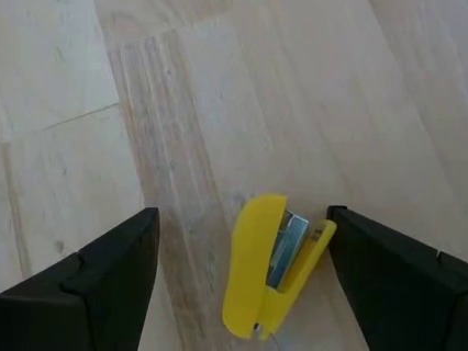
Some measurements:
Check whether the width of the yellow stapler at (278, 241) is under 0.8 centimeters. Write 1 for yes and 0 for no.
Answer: 0
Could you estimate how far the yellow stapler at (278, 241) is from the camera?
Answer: 3.5 inches.
